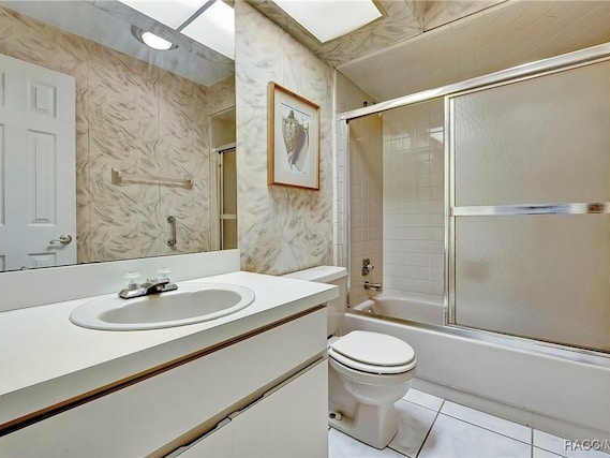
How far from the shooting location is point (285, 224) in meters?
1.74

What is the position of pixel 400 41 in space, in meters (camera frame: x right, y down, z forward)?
(0.60, -1.18, 1.84)

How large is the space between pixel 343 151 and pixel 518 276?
1362 millimetres

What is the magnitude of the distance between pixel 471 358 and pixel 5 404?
179 cm

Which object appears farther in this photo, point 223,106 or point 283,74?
point 283,74

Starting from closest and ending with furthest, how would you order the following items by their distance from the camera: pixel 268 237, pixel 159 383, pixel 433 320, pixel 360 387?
pixel 159 383, pixel 360 387, pixel 268 237, pixel 433 320

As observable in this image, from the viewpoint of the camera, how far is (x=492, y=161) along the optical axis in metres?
1.68

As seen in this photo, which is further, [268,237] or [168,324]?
[268,237]

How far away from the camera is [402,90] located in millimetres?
2531

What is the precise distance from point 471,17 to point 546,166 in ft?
3.01

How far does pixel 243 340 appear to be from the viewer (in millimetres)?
740

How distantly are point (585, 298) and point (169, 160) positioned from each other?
209cm

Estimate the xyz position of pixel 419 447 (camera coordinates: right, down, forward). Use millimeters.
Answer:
(511, 978, 1310)

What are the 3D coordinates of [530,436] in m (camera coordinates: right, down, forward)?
(1.05, 0.97, 1.38)

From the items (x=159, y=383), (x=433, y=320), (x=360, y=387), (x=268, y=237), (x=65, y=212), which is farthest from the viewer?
(x=433, y=320)

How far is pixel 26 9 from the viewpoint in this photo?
33.4 inches

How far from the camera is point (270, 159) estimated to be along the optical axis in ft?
5.22

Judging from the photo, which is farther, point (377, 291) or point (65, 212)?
point (377, 291)

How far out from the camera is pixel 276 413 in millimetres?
828

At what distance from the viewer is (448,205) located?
1.76 metres

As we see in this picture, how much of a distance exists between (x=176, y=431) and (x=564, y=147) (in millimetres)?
2033

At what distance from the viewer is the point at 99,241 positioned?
0.98 metres

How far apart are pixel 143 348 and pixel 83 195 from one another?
67 cm
